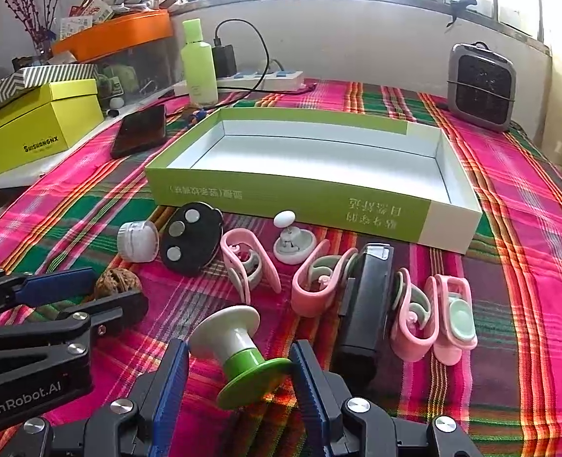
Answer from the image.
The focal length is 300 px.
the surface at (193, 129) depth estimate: 276mm
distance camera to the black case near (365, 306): 126mm
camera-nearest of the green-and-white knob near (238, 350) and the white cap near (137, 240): the green-and-white knob
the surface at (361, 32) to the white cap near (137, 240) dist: 659mm
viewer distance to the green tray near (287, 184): 191mm
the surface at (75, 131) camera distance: 432mm
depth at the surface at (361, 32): 560mm
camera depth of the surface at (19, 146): 392mm
